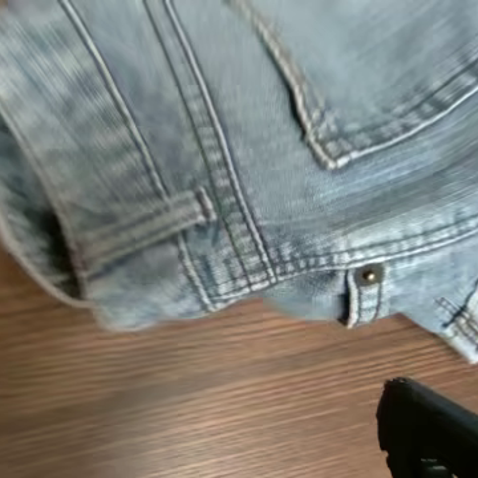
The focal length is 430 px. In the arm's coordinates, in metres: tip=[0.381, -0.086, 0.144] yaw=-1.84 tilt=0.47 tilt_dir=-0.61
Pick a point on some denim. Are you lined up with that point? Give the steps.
Denim: at (324, 157)
Spot straight below the gripper: (131, 295)
Offset right in the image ≈ 0.056 m
Offset up in the image ≈ 0.062 m
Image right, in the arm's axes = (cos(yaw), sin(yaw)) = (cos(-1.84), sin(-1.84)) = (-0.266, -0.964)
Image up, in the arm's axes = (-sin(yaw), cos(yaw)) = (0.964, -0.266)
Move = offset right · image right + offset up · image up = 0.056 · (-0.266, -0.964) + 0.062 · (0.964, -0.266) = (0.045, -0.070) m
New position = tip + move = (0.381, -0.086) + (0.045, -0.070) = (0.426, -0.156) m
Length of the move = √(0.045² + (-0.070)²) = 0.083 m
Lined up (within 0.02 m)? 0.083 ≥ 0.02, so no
